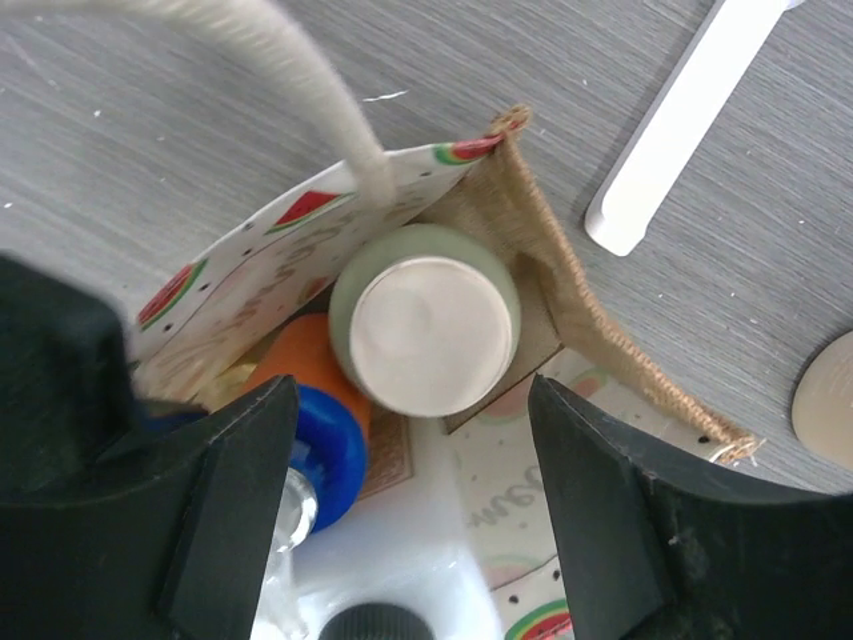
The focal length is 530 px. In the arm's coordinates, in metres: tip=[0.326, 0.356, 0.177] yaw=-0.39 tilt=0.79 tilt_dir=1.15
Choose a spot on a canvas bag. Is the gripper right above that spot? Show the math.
Canvas bag: pixel (276, 260)
Spot straight below the gripper: (411, 385)
Error right in the image: about -0.050 m
Error up in the image: about 0.039 m
Image right, in the arm's axes = (cos(yaw), sin(yaw)) = (cos(-0.39), sin(-0.39)) = (0.925, -0.380)
Image up, in the arm's axes = (-sin(yaw), cos(yaw)) = (0.380, 0.925)
Move = error right * image right + error up * image up = -0.050 * (0.925, -0.380) + 0.039 * (0.380, 0.925) = (-0.031, 0.055) m
New position = tip + move = (0.326, 0.356) + (-0.031, 0.055) = (0.295, 0.411) m
Distance to move = sqrt((-0.031)^2 + 0.055^2) = 0.063 m
Lined up (within 0.02 m)? 0.063 >= 0.02, so no
